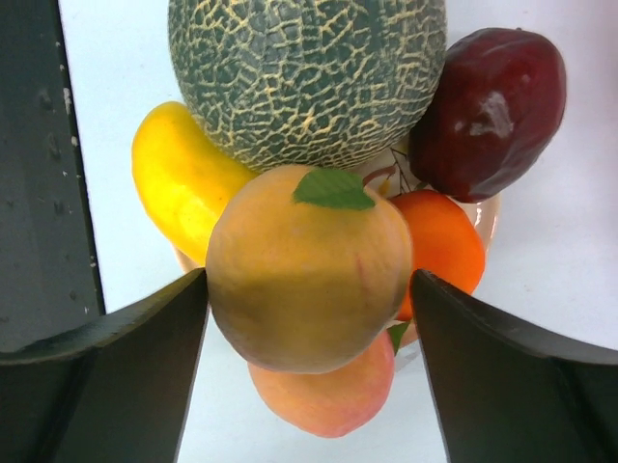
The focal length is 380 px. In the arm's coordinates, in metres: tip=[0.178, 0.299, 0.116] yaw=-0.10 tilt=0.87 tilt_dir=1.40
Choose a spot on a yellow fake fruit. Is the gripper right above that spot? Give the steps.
Yellow fake fruit: pixel (307, 279)
Going straight down, the gripper lands at: (310, 276)
Offset right in the picture ≈ -0.003 m
Offset up in the picture ≈ 0.003 m
Picture right, in the arm's axes = (cos(yaw), sin(yaw)) = (cos(-0.10), sin(-0.10)) = (0.995, -0.100)
Picture up, in the arm's axes = (-sin(yaw), cos(yaw)) = (0.100, 0.995)
Move = offset right · picture right + offset up · picture up = -0.003 · (0.995, -0.100) + 0.003 · (0.100, 0.995) = (-0.003, 0.003) m
Goal = tip + move = (0.178, 0.299) + (-0.003, 0.003) = (0.175, 0.302) m
Distance to move = √((-0.003)² + 0.003²) = 0.004 m
Lined up (within 0.02 m)? 0.004 < 0.02, so yes
